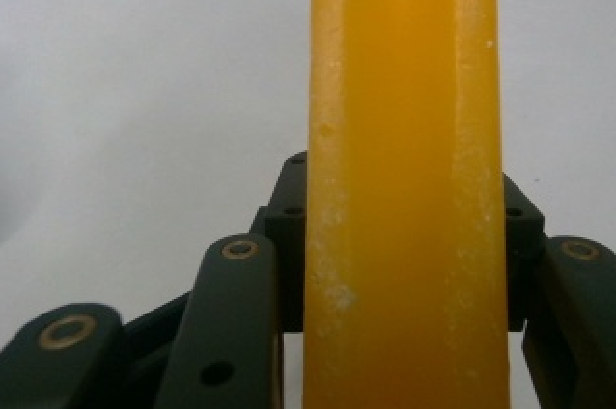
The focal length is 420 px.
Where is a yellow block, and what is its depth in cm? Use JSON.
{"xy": [406, 282], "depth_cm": 7.0}
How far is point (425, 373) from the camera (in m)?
0.068
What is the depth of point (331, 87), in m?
0.074
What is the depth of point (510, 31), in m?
0.192
